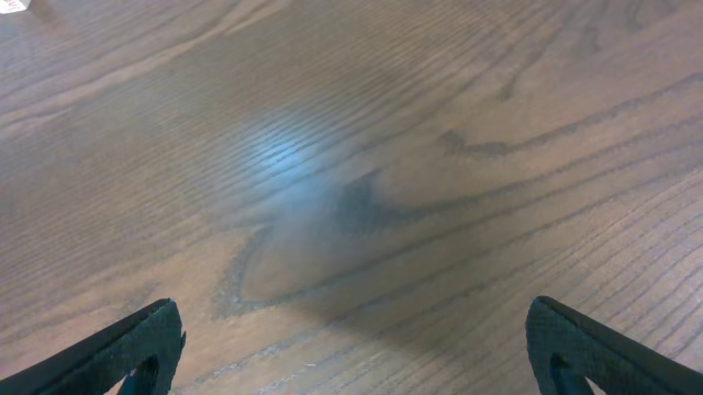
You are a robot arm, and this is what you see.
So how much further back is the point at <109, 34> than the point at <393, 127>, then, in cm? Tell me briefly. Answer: 8.1 cm farther.
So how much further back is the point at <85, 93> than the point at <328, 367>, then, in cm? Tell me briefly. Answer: 10.8 cm farther.
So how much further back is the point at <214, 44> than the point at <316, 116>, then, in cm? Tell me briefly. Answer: 4.4 cm farther.
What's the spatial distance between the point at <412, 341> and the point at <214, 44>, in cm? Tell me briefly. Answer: They're about 27.6 cm apart.
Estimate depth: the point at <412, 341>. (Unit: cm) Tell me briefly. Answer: The point at <412, 341> sits about 19.0 cm away.
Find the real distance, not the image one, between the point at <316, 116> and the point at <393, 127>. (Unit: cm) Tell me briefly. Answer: It's about 5.6 cm.
